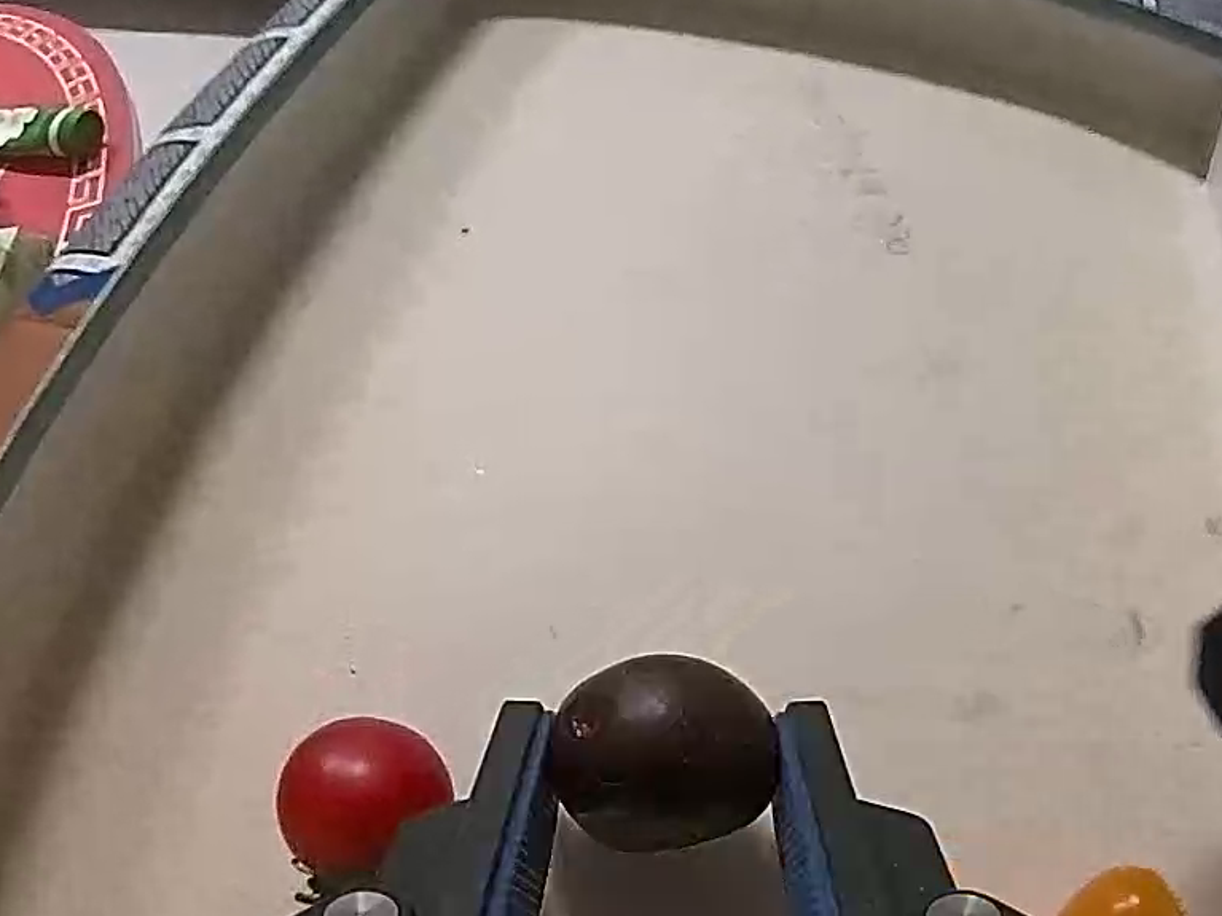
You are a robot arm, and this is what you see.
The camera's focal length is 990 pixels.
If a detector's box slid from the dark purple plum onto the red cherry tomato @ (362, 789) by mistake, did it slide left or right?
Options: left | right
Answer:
left
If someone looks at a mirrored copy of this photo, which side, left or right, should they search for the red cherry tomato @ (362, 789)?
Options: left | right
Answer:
right
